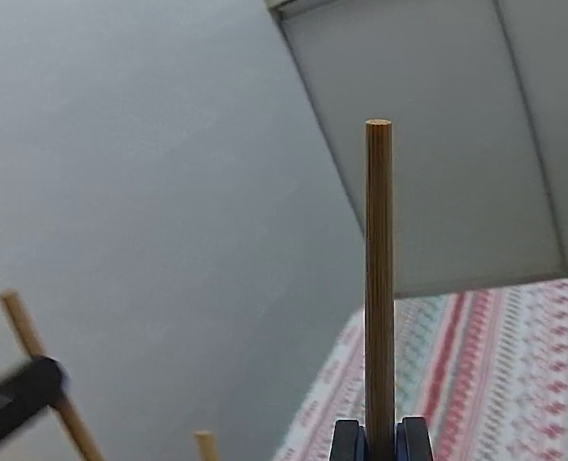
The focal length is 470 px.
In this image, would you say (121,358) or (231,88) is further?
(231,88)

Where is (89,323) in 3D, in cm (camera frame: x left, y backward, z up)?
(23.3, -58.6, -10.4)

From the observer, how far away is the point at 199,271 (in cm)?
74.3

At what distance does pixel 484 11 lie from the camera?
0.823 meters

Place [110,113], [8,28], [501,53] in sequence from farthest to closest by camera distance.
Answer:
[501,53] > [110,113] > [8,28]

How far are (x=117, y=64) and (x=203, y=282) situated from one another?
33.2 centimetres

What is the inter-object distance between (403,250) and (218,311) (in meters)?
0.514

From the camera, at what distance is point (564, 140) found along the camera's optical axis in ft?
2.816

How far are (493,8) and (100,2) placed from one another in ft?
2.111

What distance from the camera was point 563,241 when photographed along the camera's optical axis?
943 mm

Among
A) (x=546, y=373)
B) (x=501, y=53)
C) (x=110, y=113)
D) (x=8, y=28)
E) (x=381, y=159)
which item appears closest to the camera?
(x=381, y=159)

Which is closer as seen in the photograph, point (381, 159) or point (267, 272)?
point (381, 159)

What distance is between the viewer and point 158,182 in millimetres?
711

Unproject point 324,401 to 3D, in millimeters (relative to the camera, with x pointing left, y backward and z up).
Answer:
(-43, -574, -195)

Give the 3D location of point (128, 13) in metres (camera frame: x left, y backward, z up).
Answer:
(0.239, -0.704, 0.318)

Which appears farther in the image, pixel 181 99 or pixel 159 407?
pixel 181 99

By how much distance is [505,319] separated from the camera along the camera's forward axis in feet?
1.790

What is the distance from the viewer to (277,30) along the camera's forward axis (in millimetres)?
1007

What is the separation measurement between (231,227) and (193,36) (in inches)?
12.63

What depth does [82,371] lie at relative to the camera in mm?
563

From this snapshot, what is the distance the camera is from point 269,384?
0.806 meters

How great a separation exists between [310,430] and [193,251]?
31.4 centimetres

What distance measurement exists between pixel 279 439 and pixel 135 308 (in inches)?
12.93
